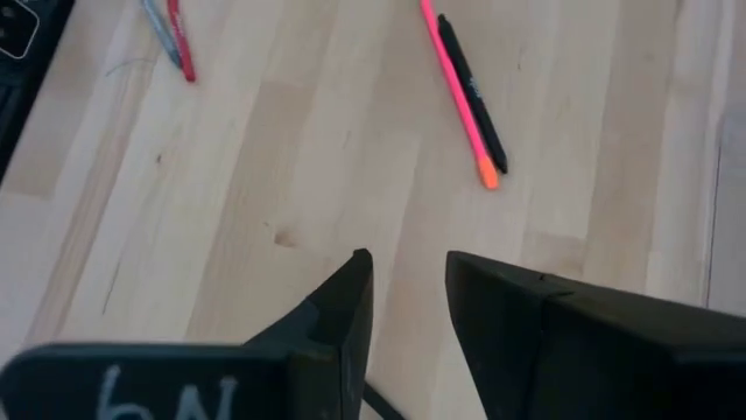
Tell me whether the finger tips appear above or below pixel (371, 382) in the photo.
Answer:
above
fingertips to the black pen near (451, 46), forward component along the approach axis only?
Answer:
around 250 mm
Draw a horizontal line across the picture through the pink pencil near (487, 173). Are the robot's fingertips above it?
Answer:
no
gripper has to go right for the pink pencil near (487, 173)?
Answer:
yes
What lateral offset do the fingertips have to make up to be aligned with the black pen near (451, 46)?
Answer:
right by 55 mm
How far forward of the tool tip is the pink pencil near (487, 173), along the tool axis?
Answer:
around 193 mm
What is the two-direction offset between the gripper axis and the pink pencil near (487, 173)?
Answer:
right by 78 mm, down by 23 mm
